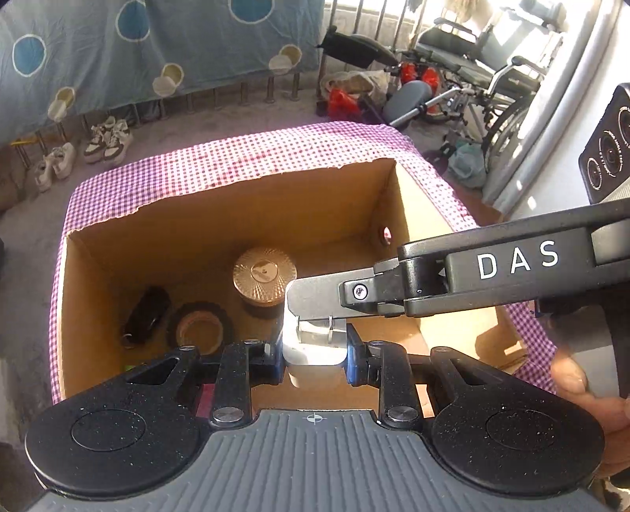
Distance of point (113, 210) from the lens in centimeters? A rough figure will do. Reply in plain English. Roughly 31 cm.
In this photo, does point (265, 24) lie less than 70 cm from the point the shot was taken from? No.
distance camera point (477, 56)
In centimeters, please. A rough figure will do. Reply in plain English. Depth: 105 cm.
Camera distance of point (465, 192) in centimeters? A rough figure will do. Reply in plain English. It's roughly 109 cm from the lens.
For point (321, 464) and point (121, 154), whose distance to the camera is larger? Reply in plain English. Point (121, 154) is further away.
